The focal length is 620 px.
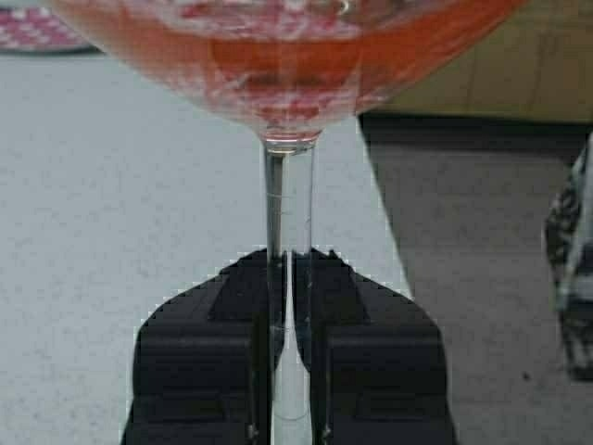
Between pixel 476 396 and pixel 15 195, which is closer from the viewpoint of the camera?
pixel 15 195

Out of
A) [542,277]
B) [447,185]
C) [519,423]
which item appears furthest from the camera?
[447,185]

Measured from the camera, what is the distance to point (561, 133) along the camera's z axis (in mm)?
3227

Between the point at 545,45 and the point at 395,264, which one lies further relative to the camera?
the point at 545,45

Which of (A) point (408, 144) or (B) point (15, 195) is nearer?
(B) point (15, 195)

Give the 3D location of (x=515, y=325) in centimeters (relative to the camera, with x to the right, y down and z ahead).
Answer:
(59.9, 23.5, 168.3)

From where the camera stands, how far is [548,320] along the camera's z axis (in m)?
1.706

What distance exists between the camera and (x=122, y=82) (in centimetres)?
58.4

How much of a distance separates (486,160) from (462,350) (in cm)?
148.8

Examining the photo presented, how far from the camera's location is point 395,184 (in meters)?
2.551

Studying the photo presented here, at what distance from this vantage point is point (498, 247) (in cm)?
208.5

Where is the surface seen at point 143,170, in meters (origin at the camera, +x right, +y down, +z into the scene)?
(-0.098, -0.045, 0.389)

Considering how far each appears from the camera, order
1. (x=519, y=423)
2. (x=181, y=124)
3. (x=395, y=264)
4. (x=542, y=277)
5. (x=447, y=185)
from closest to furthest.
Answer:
(x=395, y=264), (x=181, y=124), (x=519, y=423), (x=542, y=277), (x=447, y=185)

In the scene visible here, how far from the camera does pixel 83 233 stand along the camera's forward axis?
320 millimetres

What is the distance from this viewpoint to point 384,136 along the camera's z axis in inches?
122.53

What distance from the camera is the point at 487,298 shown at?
70.77 inches

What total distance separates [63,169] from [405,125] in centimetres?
303.6

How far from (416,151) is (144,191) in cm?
268.1

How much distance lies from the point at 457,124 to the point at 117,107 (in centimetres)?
302.9

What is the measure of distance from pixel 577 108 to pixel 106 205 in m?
3.303

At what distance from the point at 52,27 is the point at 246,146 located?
0.478 meters

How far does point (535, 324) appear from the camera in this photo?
1.685 m

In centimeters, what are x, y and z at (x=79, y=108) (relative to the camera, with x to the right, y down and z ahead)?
(-18.0, -10.9, 50.5)
